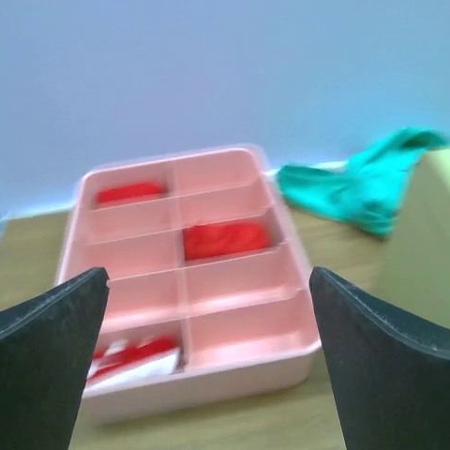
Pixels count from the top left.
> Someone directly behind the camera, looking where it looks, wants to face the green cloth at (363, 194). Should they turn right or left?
Right
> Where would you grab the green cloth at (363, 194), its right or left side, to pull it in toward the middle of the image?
Left
